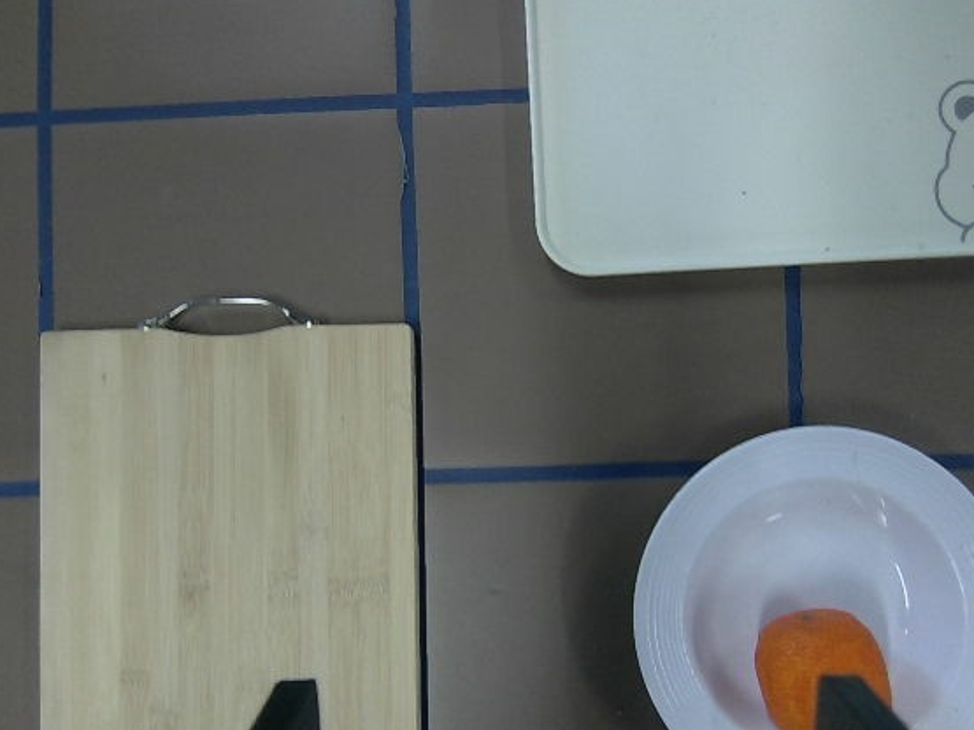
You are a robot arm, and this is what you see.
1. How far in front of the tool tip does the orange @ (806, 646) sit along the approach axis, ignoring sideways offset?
11.3 inches
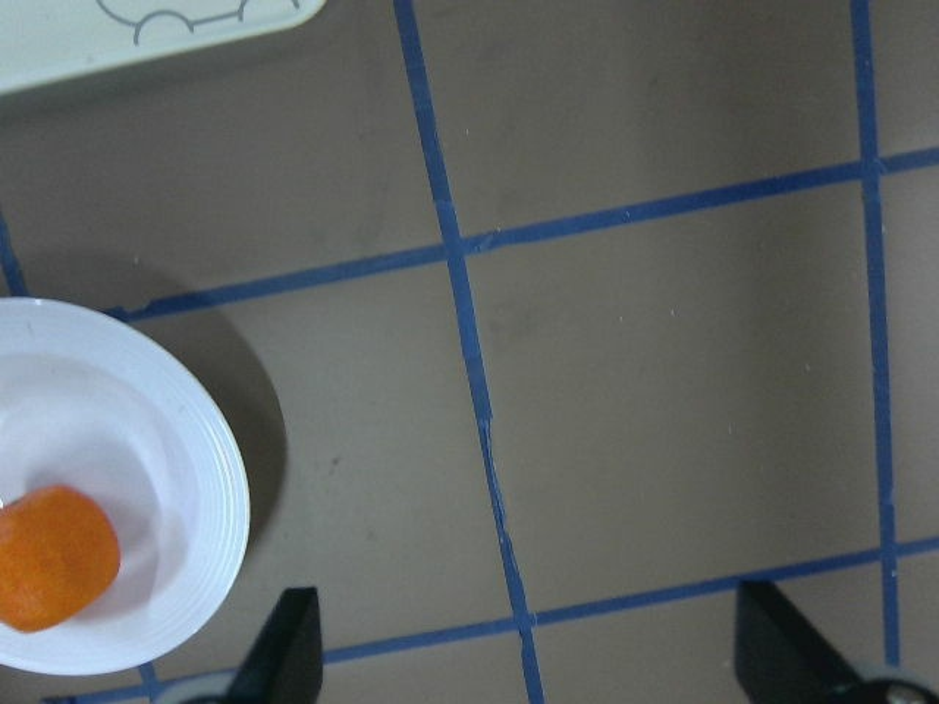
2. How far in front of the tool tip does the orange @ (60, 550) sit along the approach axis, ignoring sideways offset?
7.9 inches
